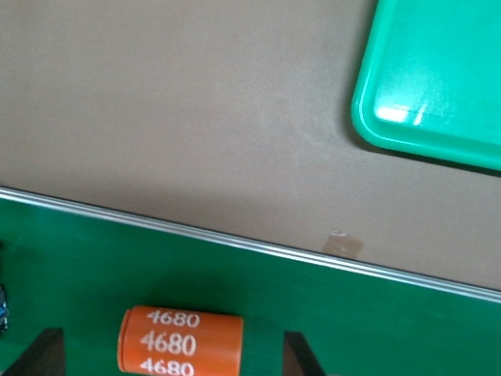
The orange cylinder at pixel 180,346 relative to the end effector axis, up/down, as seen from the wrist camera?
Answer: Down 1.5 in.
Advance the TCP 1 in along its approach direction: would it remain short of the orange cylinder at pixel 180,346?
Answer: Yes.
